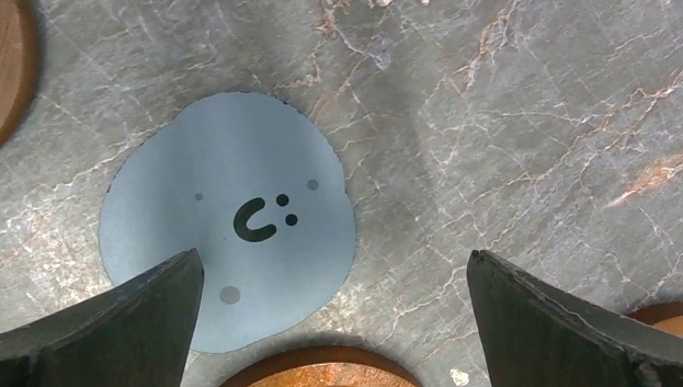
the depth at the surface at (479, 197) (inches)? ~7.0 inches
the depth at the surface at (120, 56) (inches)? ~5.5 inches
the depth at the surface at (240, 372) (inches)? ~6.7 inches
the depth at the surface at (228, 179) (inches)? ~6.0 inches
